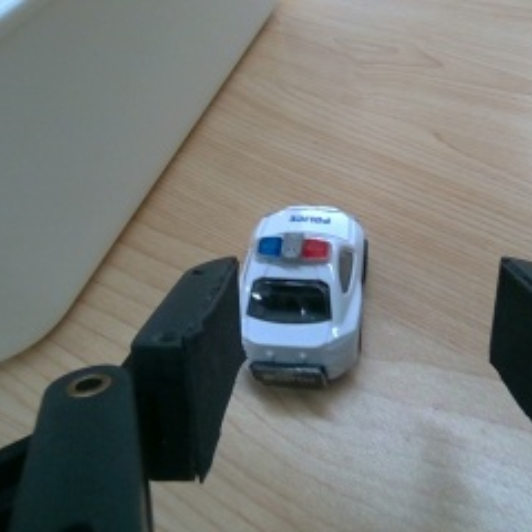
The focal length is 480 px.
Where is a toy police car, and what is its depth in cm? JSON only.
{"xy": [304, 291], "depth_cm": 13.8}
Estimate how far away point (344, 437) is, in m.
0.14
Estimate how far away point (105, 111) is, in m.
0.16
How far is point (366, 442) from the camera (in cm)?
14.3
